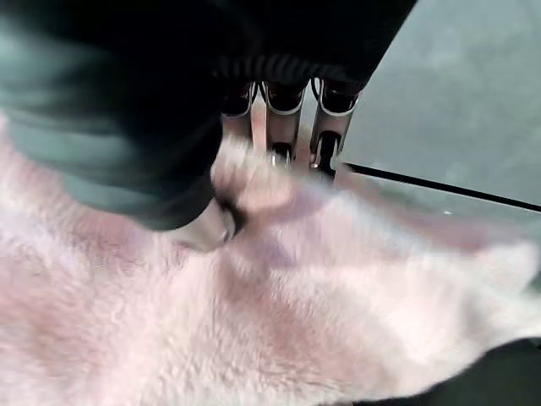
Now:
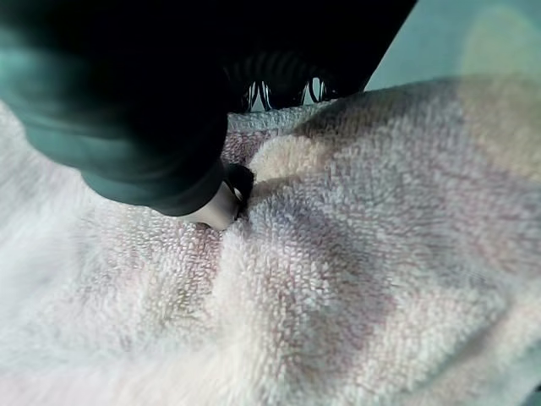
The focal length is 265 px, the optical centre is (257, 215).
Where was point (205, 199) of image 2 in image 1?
moved
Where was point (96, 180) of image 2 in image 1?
moved
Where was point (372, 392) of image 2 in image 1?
out of view
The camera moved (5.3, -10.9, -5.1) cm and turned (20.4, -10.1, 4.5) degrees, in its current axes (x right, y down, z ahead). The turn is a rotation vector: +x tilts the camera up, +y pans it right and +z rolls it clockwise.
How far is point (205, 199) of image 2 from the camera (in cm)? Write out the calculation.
Match in image 1: it moved, so can't triangulate
Depth ~ 8.1 cm
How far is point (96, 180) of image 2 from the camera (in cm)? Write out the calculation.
Match in image 1: it moved, so can't triangulate
Depth ~ 6.6 cm
